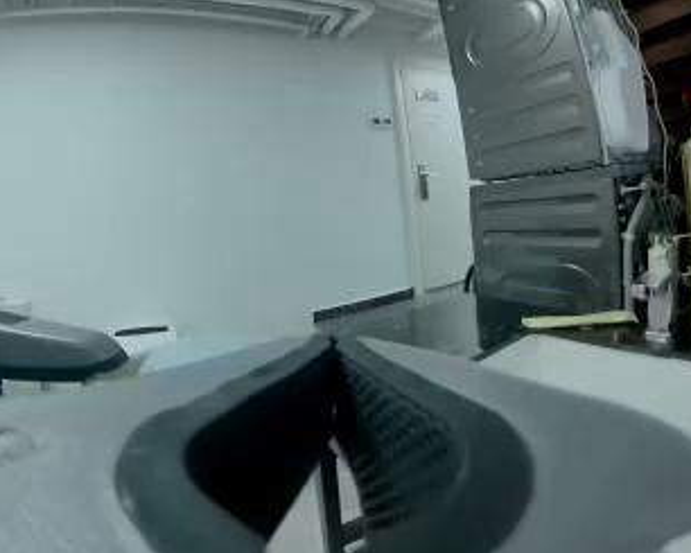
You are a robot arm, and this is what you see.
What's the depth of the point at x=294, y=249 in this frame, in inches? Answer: roughly 102.3 inches
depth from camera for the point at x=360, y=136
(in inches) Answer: roughly 107.0 inches
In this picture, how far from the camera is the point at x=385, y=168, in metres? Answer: roughly 2.880 metres
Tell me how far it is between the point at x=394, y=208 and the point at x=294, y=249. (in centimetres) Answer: roughly 98.2 centimetres
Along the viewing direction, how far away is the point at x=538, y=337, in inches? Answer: roughly 25.4 inches
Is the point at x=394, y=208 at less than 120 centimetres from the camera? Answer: no
